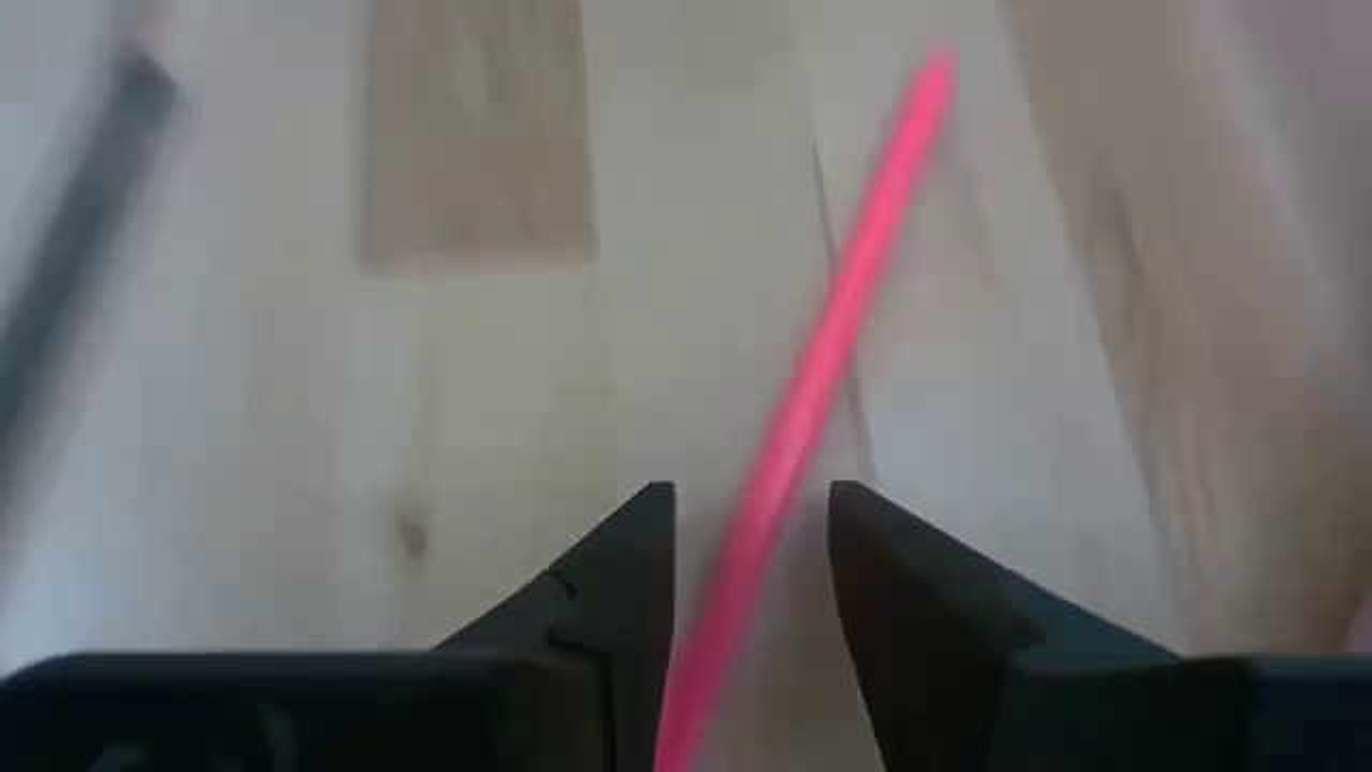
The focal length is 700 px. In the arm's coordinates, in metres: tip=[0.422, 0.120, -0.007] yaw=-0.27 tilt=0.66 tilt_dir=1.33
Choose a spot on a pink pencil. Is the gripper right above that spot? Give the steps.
Pink pencil: pixel (826, 344)
Spot straight below the gripper: (753, 515)
Error right in the image ≈ 0.014 m
Error up in the image ≈ 0.030 m
Image right, in the arm's axes = (cos(yaw), sin(yaw)) = (cos(-0.27), sin(-0.27)) = (0.964, -0.267)
Image up, in the arm's axes = (-sin(yaw), cos(yaw)) = (0.267, 0.964)
Move = error right × image right + error up × image up = 0.014 × (0.964, -0.267) + 0.030 × (0.267, 0.964) = (0.022, 0.025) m
New position = tip + move = (0.422, 0.120) + (0.022, 0.025) = (0.444, 0.145) m
Length of the move = √(0.022² + 0.025²) = 0.033 m
Lined up (within 0.02 m)? 0.033 ≥ 0.02, so no
